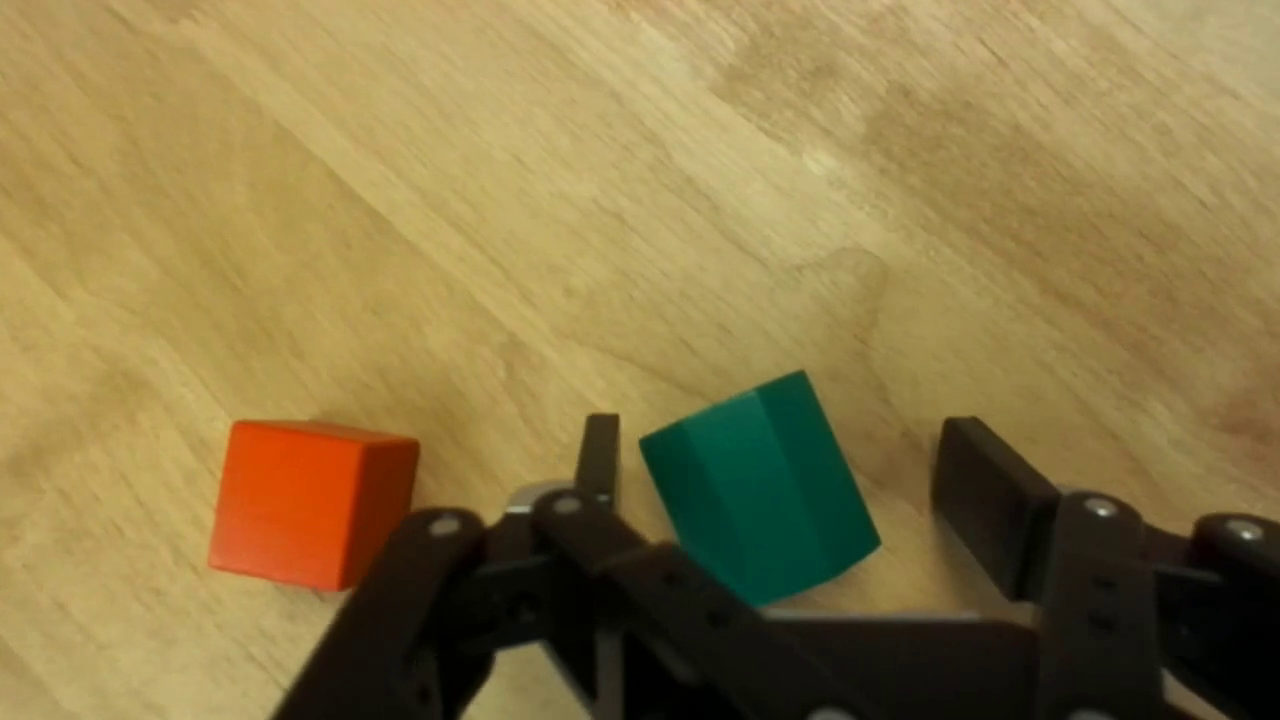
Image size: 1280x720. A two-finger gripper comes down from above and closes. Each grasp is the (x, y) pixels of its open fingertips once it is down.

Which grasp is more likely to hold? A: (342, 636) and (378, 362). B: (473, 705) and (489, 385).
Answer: A

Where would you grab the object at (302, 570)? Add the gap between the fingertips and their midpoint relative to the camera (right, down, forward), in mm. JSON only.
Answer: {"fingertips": [[265, 598], [388, 374]], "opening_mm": 64, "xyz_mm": [-79, 30, 182]}

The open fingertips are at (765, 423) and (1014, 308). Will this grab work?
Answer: No

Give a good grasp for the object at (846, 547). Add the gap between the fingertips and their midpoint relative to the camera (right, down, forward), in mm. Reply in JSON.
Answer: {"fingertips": [[636, 534], [880, 429]], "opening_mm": 60, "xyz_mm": [26, 27, 166]}

